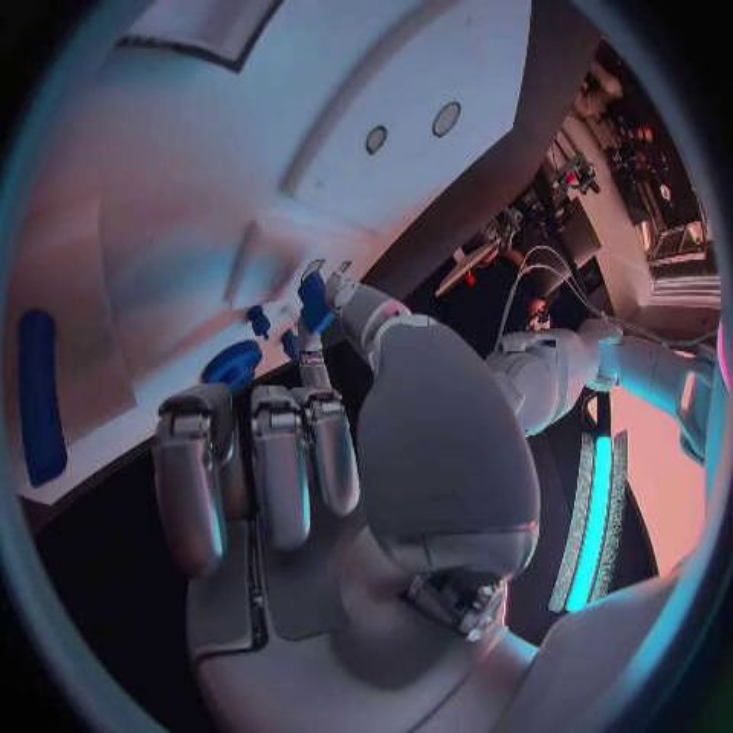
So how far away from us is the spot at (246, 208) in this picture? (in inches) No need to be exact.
3

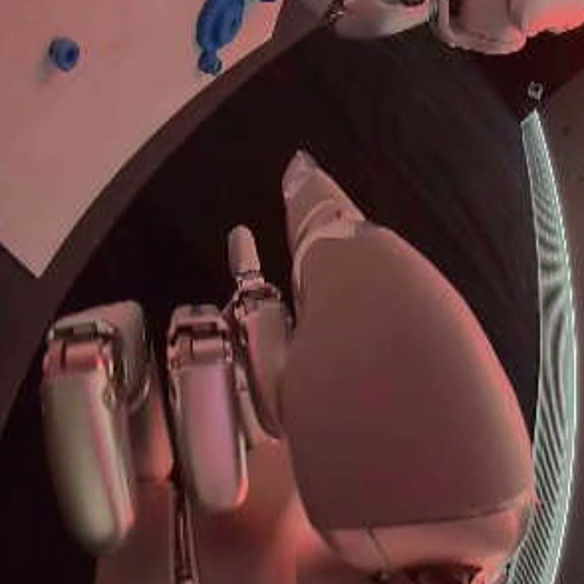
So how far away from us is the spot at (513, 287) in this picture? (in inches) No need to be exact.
41

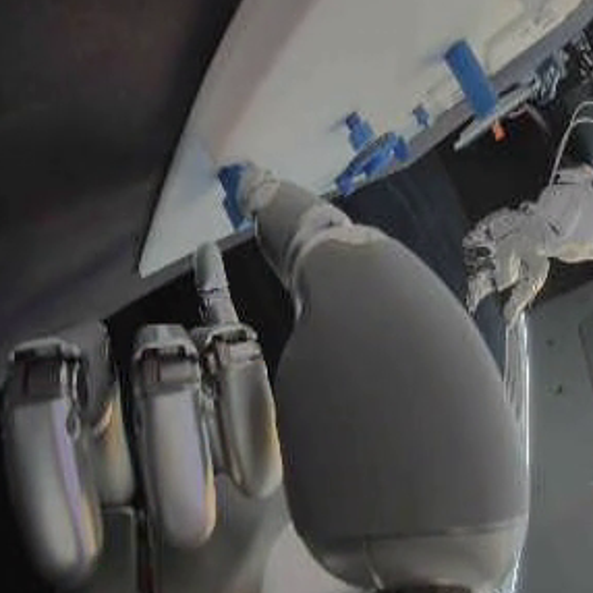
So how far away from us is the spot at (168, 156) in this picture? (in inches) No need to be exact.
4

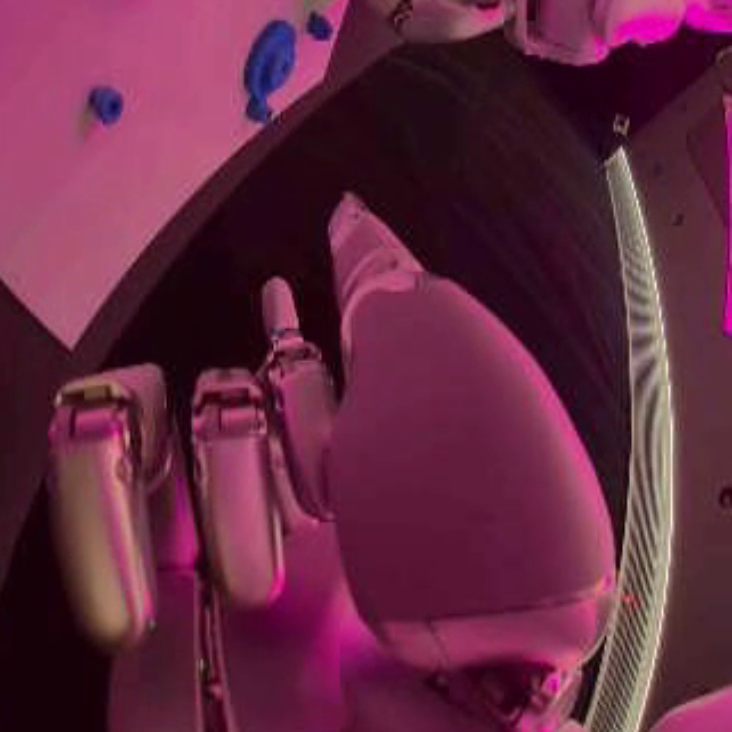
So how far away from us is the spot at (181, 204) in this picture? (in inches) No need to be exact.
9

